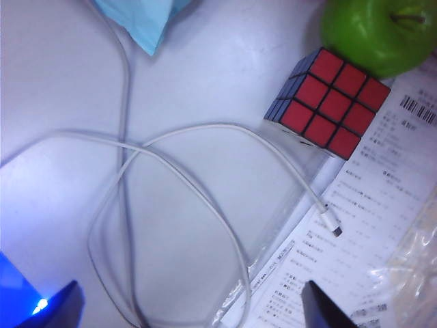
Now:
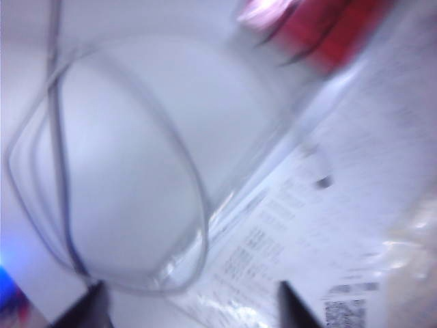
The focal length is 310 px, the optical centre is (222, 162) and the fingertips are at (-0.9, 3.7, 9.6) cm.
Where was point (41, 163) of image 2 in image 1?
[110, 240]
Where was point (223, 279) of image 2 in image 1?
[266, 318]
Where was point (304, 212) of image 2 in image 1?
[323, 257]
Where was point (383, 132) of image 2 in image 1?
[372, 191]
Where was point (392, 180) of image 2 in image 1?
[384, 225]
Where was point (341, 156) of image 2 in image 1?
[345, 211]
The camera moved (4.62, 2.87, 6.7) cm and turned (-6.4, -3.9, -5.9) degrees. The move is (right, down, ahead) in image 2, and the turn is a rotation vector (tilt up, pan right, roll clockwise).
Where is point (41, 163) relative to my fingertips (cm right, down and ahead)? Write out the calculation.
Same point in image 1: (110, 240)
Lens distortion: small
Corrected for the turn = (110, 240) rotated by (6.4, 3.9, 5.9) degrees = (130, 193)
Shift in x = 130 - 41 = 89 px
Pixels from centre = 130 - 222 = -92 px
Depth = (focal length * move right - pixels from centre * move ahead) / shift = (310 * 4.62 - (-92) * 6.7) / 89 = (1432.2 - (-616.4)) / 89 = 2048.6 / 89 = 23.0 cm
Right of the camera = (x - centre x) * depth / focal length = (41 - 222) * 23.0 / 310 = -13.4 cm
Down from the camera = (y - centre y) * depth / focal length = (163 - 162) * 23.0 / 310 = 0.1 cm
Offset = (right, down, depth) - fingertips = (-13.4, 0.1, 23.0) - (-0.9, 3.7, 9.6) = (-12.5, -3.6, 13.4) cm
Between the fingers? no
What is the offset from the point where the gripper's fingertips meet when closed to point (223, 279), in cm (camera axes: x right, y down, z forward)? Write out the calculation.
Same point in image 1: (266, 318)
Lens distortion: small
Corrected for the turn = (266, 318) rotated by (6.4, 3.9, 5.9) degrees = (271, 283)
Shift in x = 271 - 223 = 48 px
Pixels from centre = 271 - 222 = 49 px
Depth = (focal length * move right - pixels from centre * move ahead) / shift = (310 * 4.62 - 49 * 6.7) / 48 = (1432.2 - 328.3) / 48 = 1103.9 / 48 = 23.0 cm
Right of the camera = (x - centre x) * depth / focal length = (223 - 222) * 23.0 / 310 = 0.1 cm
Down from the camera = (y - centre y) * depth / focal length = (279 - 162) * 23.0 / 310 = 8.7 cm
Offset = (right, down, depth) - fingertips = (0.1, 8.7, 23.0) - (-0.9, 3.7, 9.6) = (1.0, 5.0, 13.4) cm
Between the fingers? no
